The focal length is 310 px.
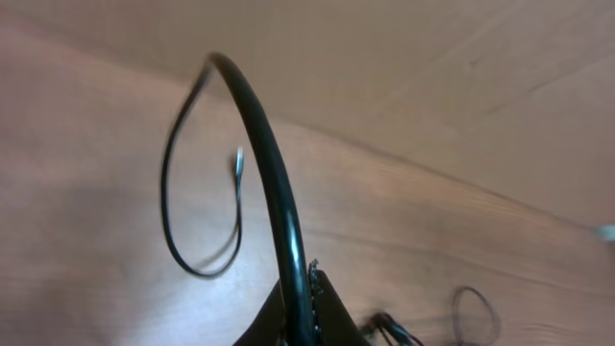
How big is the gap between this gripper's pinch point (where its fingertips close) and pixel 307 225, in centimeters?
36.2

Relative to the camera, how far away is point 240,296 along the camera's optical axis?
1.264ft

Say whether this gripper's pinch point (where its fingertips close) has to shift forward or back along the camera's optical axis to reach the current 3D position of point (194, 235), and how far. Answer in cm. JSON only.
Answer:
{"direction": "forward", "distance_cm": 28.3}

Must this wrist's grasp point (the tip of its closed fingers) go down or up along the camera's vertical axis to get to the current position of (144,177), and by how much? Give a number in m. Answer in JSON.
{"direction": "up", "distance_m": 0.029}

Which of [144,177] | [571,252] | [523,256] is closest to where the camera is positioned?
[144,177]

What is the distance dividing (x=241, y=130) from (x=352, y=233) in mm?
230

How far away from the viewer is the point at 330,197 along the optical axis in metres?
0.488

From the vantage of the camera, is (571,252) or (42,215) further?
(571,252)

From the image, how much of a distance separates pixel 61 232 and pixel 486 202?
2.429 feet

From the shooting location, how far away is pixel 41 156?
1.075 feet

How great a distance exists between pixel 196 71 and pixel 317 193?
0.248m

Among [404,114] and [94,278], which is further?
[404,114]

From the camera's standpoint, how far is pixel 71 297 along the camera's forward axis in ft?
1.012

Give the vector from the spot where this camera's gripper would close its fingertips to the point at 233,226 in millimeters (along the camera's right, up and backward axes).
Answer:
(-96, -34, -309)

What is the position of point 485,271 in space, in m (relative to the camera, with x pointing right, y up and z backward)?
(0.354, -0.195, -0.618)

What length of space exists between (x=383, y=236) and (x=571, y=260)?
0.619 meters

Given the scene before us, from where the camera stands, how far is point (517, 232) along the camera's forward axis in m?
0.709

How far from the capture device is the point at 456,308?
554mm

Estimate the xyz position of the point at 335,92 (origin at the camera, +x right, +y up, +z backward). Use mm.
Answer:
(39, 116, -448)

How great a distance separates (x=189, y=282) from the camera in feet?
1.190

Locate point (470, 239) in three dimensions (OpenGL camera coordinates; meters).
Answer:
(0.324, -0.132, -0.622)

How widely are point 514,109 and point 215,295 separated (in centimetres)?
46.5

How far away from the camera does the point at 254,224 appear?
16.46 inches

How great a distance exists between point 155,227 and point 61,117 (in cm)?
15.9

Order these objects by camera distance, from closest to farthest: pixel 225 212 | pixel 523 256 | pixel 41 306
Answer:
pixel 41 306 < pixel 225 212 < pixel 523 256

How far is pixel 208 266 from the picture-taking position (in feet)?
1.235

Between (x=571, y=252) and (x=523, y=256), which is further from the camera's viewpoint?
(x=571, y=252)
